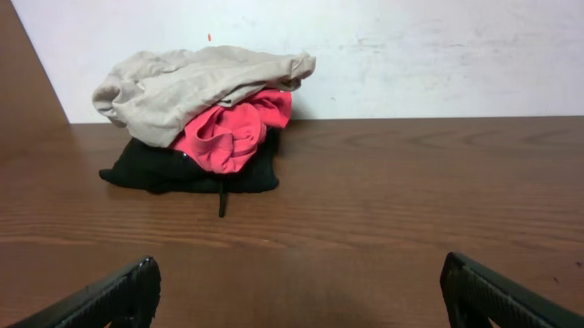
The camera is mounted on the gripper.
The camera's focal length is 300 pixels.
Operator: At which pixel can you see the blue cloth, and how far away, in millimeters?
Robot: can't see any blue cloth
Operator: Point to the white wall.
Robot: x=411, y=55
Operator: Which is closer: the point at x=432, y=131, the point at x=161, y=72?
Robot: the point at x=161, y=72
